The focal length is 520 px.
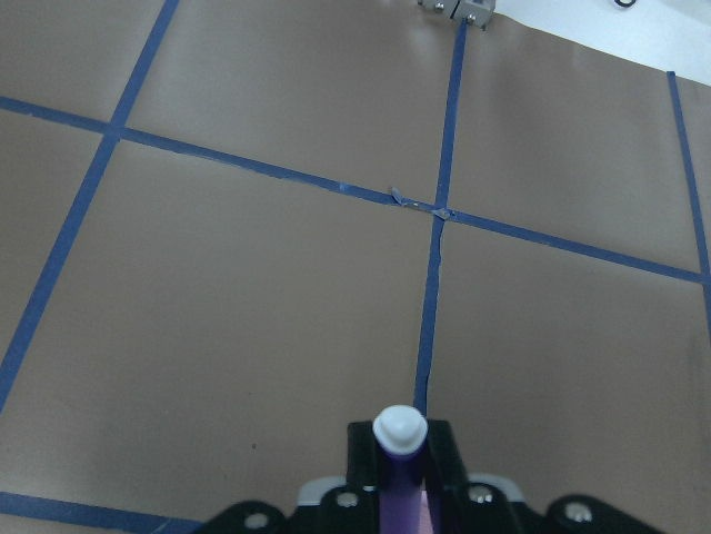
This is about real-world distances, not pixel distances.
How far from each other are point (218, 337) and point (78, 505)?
0.378 feet

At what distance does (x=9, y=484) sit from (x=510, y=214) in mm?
376

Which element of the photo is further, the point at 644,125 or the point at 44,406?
the point at 644,125

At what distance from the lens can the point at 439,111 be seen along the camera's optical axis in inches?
17.40

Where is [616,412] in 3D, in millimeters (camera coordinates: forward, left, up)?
(370, -185, -103)

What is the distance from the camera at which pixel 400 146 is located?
1.371 feet

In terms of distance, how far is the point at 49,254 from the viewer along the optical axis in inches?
12.66

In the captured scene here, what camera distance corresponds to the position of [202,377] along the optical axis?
31.5 cm

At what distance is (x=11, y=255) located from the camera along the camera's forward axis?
316mm

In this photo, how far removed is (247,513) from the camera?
10.3 cm

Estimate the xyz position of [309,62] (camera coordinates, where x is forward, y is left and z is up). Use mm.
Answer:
(430, 41, 172)

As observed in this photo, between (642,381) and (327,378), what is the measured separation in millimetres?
239

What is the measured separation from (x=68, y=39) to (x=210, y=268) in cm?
21.3

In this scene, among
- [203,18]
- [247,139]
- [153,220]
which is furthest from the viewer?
[203,18]

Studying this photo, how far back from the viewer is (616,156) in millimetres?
470

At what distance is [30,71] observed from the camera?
1.204 ft

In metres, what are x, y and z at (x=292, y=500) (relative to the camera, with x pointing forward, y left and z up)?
(0.300, 0.038, -0.134)

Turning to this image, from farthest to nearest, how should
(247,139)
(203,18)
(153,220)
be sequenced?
(203,18) → (247,139) → (153,220)

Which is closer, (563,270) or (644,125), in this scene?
(563,270)

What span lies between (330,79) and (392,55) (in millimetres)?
67

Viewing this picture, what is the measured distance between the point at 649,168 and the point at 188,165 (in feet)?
1.328

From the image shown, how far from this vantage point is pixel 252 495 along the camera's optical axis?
0.296 metres

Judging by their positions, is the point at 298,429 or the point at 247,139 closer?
the point at 298,429
